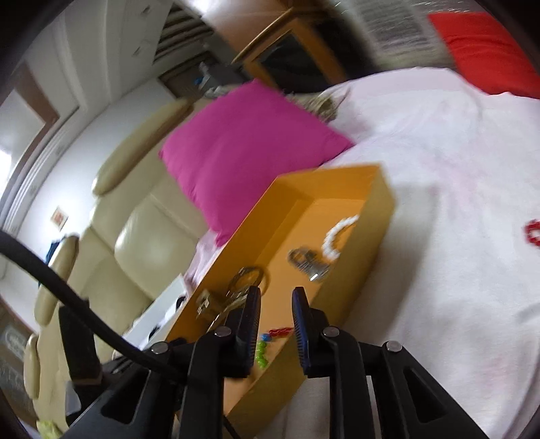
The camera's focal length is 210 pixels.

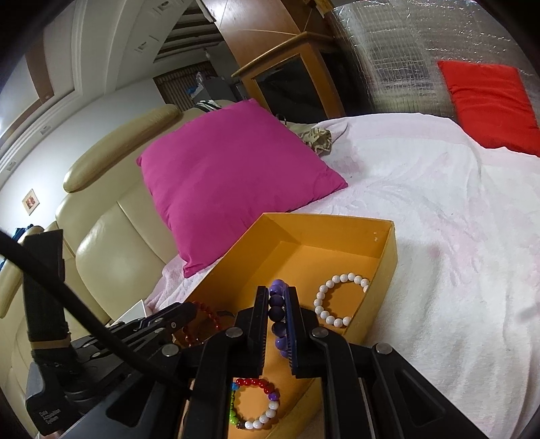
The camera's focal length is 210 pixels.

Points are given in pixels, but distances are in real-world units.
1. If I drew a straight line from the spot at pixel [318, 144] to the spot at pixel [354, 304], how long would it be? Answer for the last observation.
16.5 inches
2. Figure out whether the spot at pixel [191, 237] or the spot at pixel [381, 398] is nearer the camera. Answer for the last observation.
the spot at pixel [381, 398]
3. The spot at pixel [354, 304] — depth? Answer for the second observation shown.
7.9 inches
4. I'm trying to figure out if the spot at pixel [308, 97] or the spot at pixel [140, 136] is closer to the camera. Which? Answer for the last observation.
the spot at pixel [140, 136]
